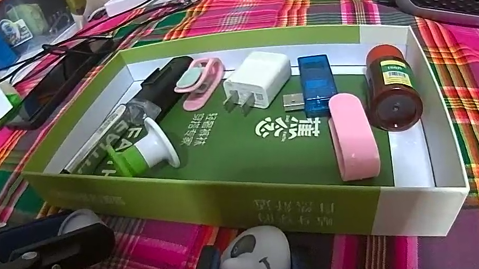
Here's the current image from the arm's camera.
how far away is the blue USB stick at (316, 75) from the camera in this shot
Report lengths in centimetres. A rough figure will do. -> 20
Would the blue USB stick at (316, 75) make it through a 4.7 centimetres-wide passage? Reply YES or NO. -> YES.
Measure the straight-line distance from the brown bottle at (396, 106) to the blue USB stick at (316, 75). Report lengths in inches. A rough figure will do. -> 2
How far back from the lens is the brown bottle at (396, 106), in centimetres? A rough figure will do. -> 16
